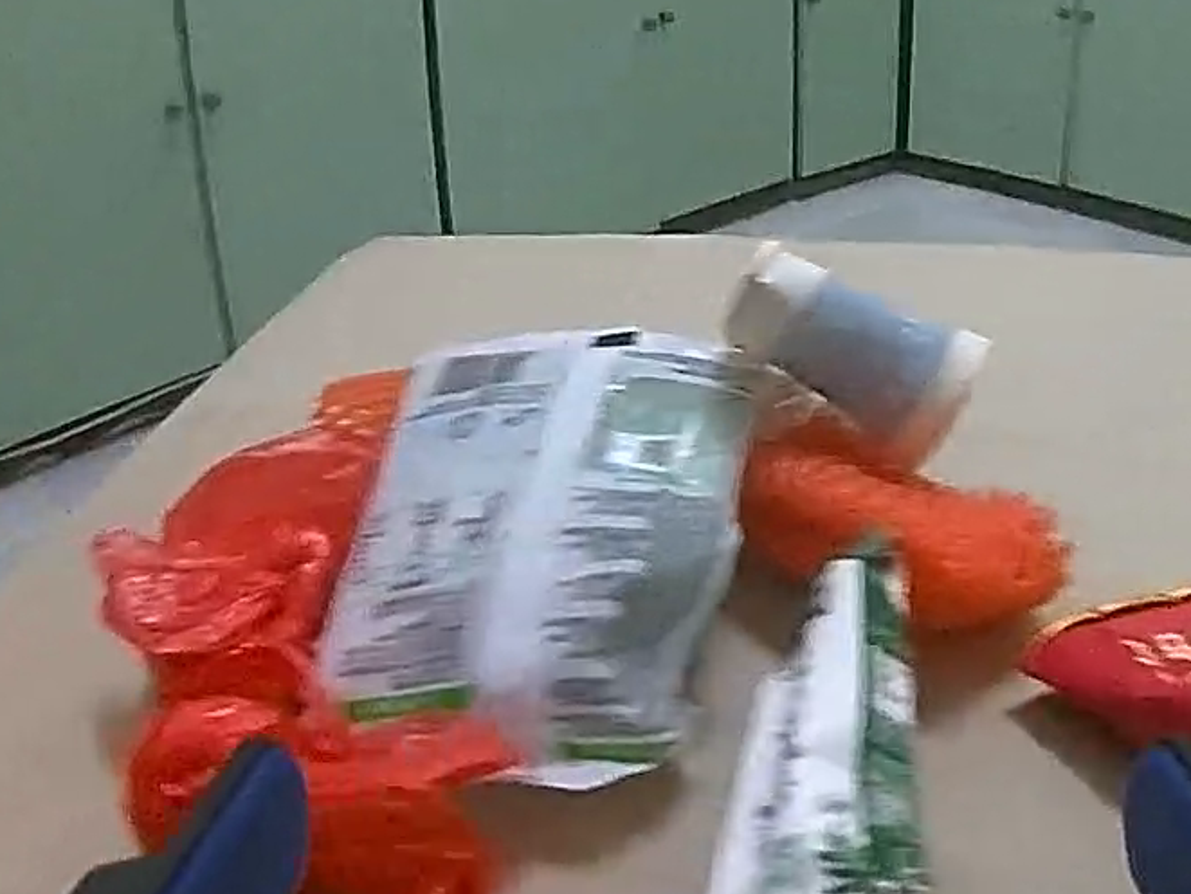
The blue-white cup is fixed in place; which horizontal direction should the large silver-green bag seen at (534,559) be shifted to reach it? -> right
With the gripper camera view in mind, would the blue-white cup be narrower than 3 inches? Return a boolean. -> True
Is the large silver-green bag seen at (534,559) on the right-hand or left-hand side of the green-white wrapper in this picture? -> left
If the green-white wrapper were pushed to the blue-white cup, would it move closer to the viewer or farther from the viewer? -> farther
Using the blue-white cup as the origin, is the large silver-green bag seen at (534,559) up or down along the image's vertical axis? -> down
